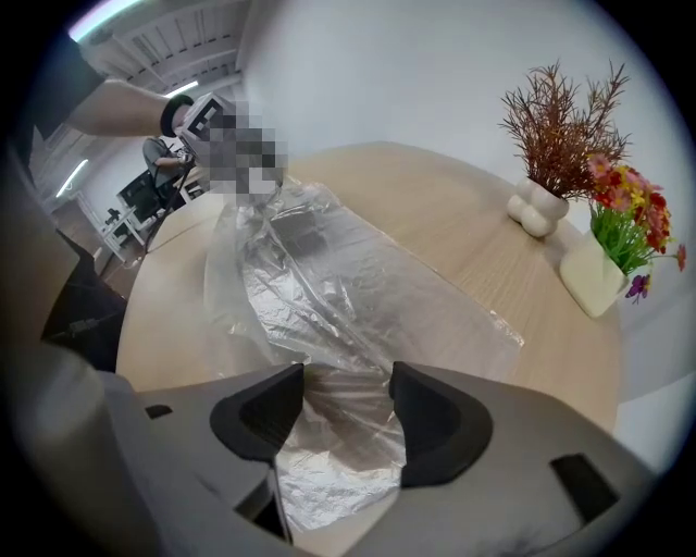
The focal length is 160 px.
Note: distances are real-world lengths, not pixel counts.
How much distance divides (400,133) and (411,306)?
34.74 inches

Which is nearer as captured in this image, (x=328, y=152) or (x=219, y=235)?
(x=219, y=235)

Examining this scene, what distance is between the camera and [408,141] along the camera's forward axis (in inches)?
23.96

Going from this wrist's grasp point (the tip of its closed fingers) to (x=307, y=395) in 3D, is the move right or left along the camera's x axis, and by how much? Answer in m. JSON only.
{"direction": "left", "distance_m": 0.026}

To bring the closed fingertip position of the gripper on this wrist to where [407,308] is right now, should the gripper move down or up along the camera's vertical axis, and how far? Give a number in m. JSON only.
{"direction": "up", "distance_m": 0.028}

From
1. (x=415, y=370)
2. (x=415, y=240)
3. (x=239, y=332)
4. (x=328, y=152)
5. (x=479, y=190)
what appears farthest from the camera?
(x=328, y=152)

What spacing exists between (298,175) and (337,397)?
1.517 ft

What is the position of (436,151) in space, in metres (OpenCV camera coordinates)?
(0.366, -0.535, 0.534)

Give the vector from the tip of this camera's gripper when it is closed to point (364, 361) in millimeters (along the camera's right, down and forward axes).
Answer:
(18, 6, 4)

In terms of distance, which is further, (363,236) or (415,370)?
(363,236)

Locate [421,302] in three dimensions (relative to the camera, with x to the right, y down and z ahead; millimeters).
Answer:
(64, 21, 137)

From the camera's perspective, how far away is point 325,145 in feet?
3.549

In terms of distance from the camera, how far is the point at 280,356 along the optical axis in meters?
0.118

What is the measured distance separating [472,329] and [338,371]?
0.380 ft

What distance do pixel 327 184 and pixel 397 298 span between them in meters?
0.289

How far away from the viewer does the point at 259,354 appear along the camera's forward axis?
119 millimetres

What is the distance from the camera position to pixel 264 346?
0.122 m

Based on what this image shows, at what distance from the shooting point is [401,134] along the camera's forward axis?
609 mm

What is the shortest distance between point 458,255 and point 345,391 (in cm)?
18.2

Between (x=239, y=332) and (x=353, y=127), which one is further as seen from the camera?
(x=353, y=127)

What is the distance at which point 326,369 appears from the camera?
0.119m

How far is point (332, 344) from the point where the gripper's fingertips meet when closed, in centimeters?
2.2

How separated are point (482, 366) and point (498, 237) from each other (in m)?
0.196

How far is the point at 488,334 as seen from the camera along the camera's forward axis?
0.369 ft

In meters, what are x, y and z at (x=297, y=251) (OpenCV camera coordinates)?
(-0.050, -0.027, 0.152)

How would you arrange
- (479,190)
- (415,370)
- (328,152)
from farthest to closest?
(328,152) > (479,190) > (415,370)

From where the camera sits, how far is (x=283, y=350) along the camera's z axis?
11.9 centimetres
